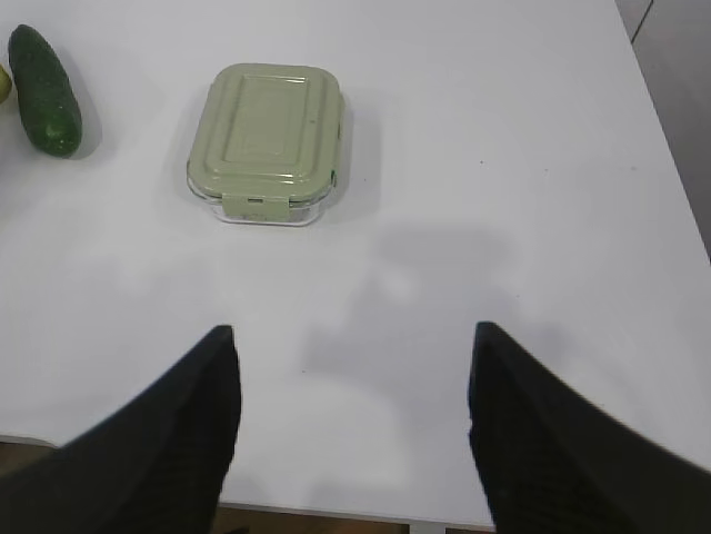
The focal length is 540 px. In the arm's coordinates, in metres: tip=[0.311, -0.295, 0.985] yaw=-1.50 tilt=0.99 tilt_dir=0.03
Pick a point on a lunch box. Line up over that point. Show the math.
Lunch box: pixel (263, 140)
Going straight down, the gripper lands at: (326, 504)
Error right in the image ≈ -0.049 m
Error up in the image ≈ 0.231 m
Image right, in the arm's axes = (cos(yaw), sin(yaw)) = (cos(-1.50), sin(-1.50)) = (0.071, -0.997)
Image up, in the arm's axes = (-sin(yaw), cos(yaw)) = (0.997, 0.071)
Move = error right * image right + error up * image up = -0.049 * (0.071, -0.997) + 0.231 * (0.997, 0.071) = (0.227, 0.065) m
New position = tip + move = (0.311, -0.295) + (0.227, 0.065) = (0.538, -0.230) m
Distance to move = sqrt(0.227^2 + 0.065^2) = 0.236 m
Lined up before the move (within 0.02 m)? 0.236 >= 0.02, so no
